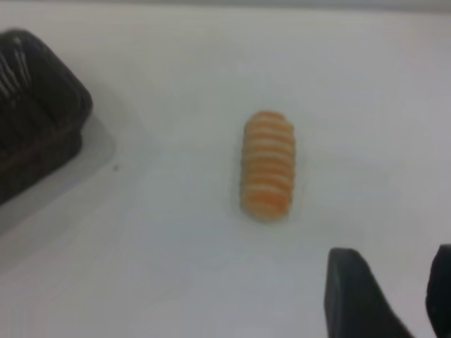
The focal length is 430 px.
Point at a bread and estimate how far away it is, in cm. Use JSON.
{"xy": [268, 163], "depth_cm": 47.9}
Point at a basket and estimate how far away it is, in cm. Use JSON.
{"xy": [46, 105], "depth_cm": 53.6}
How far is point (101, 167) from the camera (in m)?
0.543
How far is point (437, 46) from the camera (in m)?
0.619
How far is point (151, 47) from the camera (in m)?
0.655
